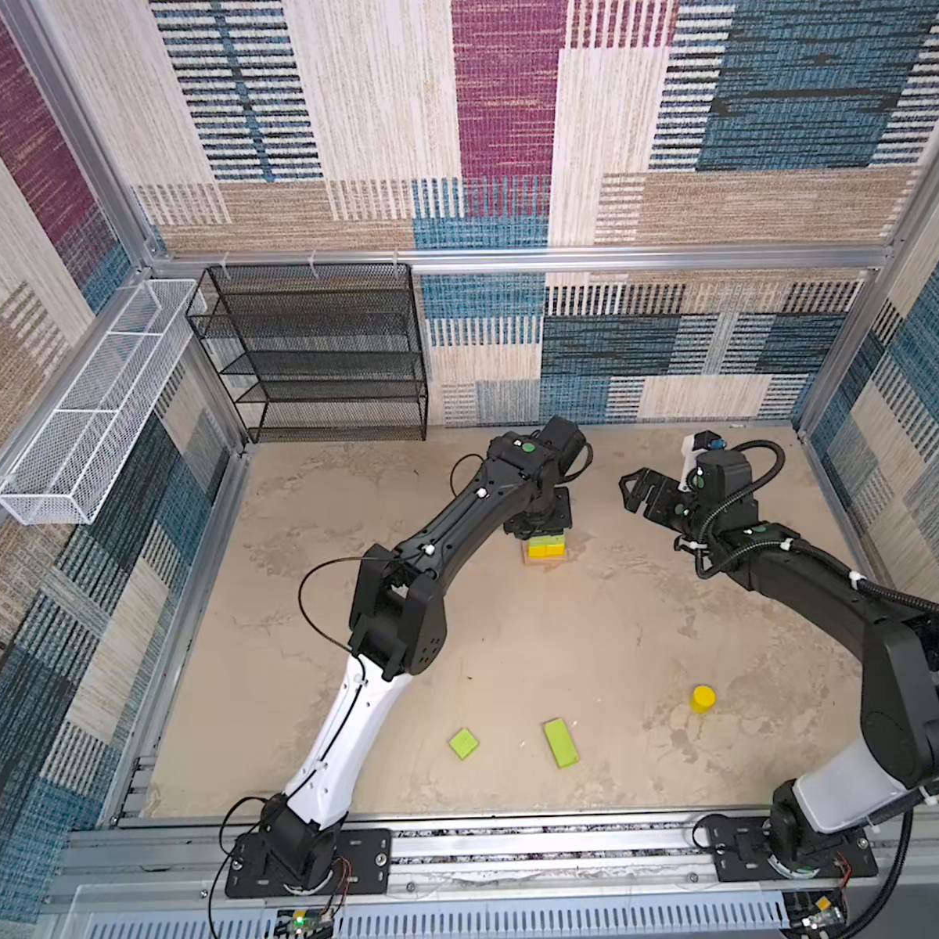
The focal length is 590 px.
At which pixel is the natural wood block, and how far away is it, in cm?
(528, 559), 102.3 cm
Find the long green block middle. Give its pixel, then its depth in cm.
(561, 742), 83.5 cm
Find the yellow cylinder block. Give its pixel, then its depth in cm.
(704, 697), 85.9 cm
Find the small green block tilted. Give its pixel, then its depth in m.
(463, 742), 0.834 m
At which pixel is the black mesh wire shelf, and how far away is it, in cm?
(312, 351), 112.0 cm
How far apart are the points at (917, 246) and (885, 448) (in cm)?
32.3
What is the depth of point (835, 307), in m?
1.060
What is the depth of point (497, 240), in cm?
95.6
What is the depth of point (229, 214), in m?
0.906
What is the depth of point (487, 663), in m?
0.921
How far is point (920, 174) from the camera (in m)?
0.874
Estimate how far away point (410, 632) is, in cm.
60.0
